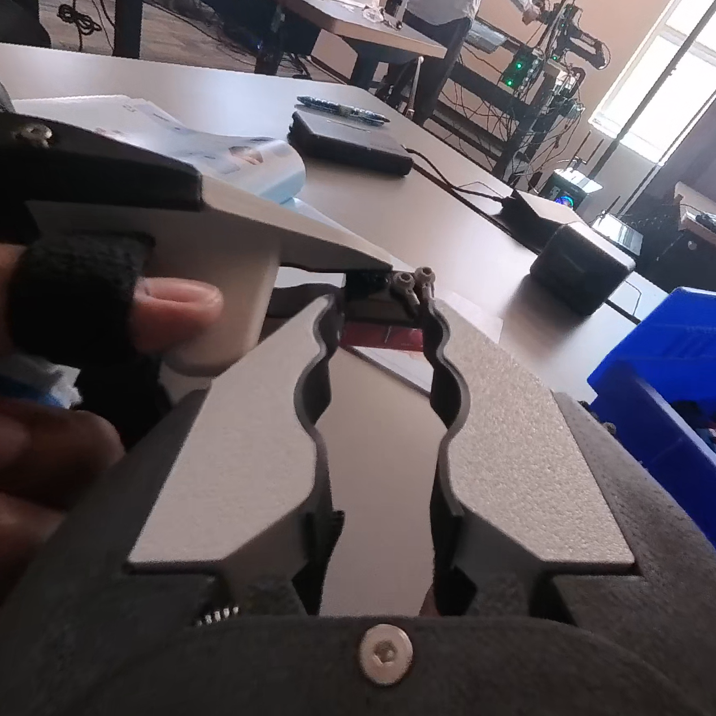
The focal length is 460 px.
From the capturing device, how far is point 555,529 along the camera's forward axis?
68mm

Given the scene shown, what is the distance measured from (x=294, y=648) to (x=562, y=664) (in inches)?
1.17

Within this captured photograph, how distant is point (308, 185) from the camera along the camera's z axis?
1.303 feet

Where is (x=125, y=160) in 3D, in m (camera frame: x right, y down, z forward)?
(-0.058, -0.050, 0.118)

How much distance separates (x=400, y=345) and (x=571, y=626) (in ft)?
0.357

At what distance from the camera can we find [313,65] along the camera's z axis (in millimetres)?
4109

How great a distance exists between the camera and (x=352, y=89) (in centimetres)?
69.5

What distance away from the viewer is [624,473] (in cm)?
7.6

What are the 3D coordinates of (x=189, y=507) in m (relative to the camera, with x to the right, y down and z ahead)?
(-0.025, 0.023, 0.073)

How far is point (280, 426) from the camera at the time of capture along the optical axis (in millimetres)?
87

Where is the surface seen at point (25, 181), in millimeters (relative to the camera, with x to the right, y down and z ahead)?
(-80, -43, 115)

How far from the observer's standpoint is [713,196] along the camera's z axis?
2824mm

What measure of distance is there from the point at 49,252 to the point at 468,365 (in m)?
0.092

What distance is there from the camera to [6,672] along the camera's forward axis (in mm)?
56

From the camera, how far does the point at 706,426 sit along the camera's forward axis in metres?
0.352
